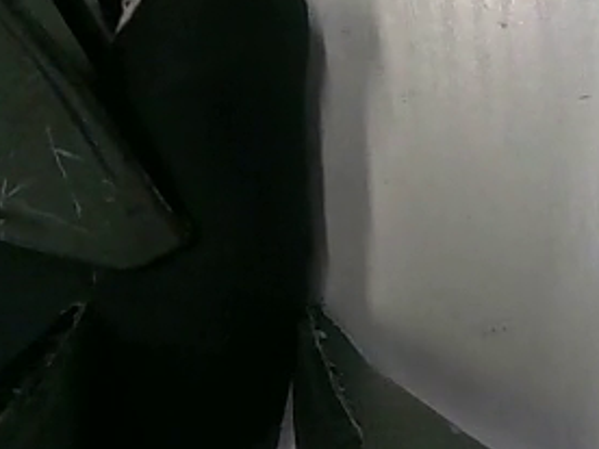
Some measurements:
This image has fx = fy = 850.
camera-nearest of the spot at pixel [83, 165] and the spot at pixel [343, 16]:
The spot at pixel [83, 165]
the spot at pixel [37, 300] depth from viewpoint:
160 mm
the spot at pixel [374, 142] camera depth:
139 mm
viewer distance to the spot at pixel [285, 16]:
128 mm
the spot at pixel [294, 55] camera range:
130 mm
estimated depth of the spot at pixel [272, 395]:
139 mm
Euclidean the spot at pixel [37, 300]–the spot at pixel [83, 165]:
53 mm
